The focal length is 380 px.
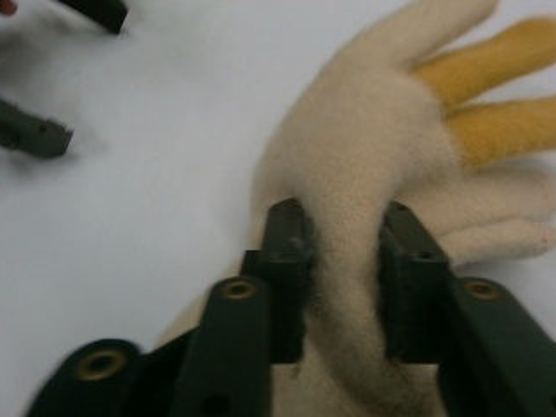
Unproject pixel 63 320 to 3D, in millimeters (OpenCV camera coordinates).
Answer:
(-84, 44, 153)

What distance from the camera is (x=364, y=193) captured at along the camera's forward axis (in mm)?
90

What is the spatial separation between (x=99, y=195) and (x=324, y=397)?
5.46 inches

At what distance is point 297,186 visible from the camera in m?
0.106

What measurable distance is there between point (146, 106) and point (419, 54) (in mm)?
143

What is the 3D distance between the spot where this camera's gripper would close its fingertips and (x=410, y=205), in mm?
27

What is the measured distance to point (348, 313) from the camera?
0.085 metres

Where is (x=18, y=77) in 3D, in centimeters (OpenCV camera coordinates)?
(-14.9, -7.6, 22.7)

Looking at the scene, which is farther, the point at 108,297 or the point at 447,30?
the point at 108,297

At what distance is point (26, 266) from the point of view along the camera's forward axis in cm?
16.6

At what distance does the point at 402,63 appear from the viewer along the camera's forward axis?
11.6cm

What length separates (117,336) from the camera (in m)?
0.147

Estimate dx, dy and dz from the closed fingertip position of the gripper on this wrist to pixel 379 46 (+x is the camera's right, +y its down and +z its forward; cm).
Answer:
(1.6, -5.8, 0.6)

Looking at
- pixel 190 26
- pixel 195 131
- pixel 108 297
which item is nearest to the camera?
pixel 108 297

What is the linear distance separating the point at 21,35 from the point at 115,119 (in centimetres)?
10.7

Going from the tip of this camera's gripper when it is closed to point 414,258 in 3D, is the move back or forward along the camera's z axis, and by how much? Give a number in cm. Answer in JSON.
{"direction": "back", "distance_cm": 3.7}

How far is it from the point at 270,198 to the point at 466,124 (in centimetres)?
7.0

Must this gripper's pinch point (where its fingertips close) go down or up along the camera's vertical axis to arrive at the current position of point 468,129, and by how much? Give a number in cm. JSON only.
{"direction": "up", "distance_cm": 3.2}

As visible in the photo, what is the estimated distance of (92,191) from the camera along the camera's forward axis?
18.2cm

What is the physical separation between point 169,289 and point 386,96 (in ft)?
0.360

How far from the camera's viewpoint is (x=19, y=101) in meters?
0.217

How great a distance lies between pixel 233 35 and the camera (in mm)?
224

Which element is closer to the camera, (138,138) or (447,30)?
(447,30)

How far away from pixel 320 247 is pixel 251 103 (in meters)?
0.126

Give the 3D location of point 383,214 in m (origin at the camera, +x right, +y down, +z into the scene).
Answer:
(0.026, 0.002, 0.093)

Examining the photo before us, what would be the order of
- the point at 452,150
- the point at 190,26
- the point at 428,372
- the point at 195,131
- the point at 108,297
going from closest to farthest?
the point at 428,372, the point at 452,150, the point at 108,297, the point at 195,131, the point at 190,26
